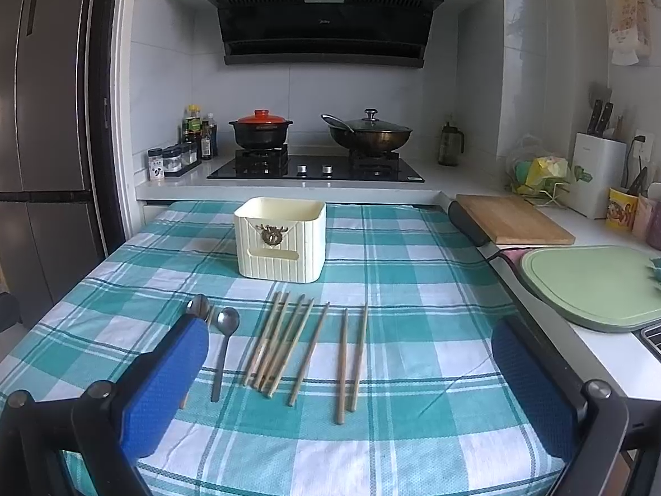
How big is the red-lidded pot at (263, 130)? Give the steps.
Actual size ≈ 20.7 cm
Edge pixels: (234, 130), (287, 128)
Size in pixels = √((287 − 234)² + (130 − 128)²) = 53 px
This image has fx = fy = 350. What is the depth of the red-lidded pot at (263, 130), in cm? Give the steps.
Distance from the camera = focal length × actual size ÷ size in pixels = 350 × 20.7 ÷ 53 = 136.7 cm
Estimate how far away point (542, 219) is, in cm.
79.0
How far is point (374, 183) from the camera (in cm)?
113.5
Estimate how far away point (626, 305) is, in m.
0.41
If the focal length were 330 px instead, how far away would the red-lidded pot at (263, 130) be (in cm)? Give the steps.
Distance from the camera = focal length × actual size ÷ size in pixels = 330 × 20.7 ÷ 53 = 128.9 cm
